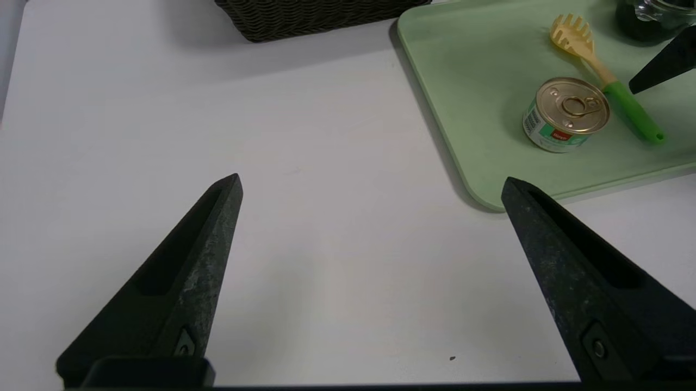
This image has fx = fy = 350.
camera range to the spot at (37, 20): 43 centimetres
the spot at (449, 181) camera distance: 33 centimetres
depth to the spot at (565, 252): 9 centimetres
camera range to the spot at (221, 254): 10 centimetres
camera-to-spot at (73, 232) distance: 31 centimetres
